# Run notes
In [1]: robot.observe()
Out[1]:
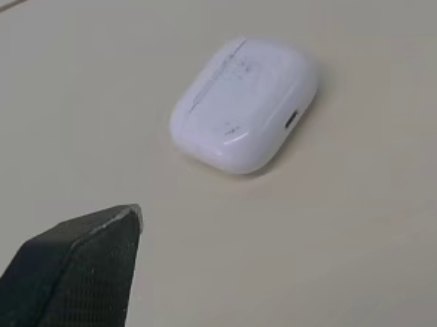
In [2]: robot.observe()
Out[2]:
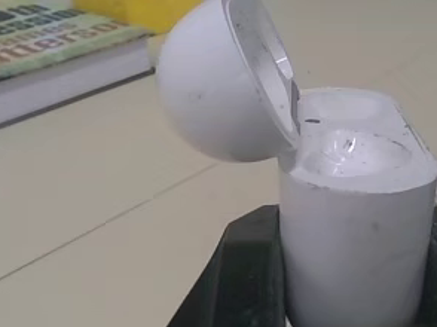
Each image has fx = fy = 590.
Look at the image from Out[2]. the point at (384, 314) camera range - 7 centimeters.
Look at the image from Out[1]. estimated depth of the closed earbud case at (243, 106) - 19 centimeters.
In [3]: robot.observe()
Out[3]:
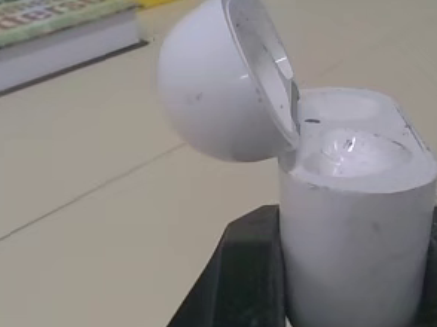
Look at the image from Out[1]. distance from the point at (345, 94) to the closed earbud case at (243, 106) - 3 centimeters.
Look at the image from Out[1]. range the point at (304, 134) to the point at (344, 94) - 2 centimeters.
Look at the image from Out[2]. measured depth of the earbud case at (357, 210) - 7 centimeters.
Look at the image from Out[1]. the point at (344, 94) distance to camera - 19 centimeters.
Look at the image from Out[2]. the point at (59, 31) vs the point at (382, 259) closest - The point at (382, 259).
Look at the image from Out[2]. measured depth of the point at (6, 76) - 43 centimeters.
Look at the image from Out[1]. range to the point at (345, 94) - 19 centimeters.
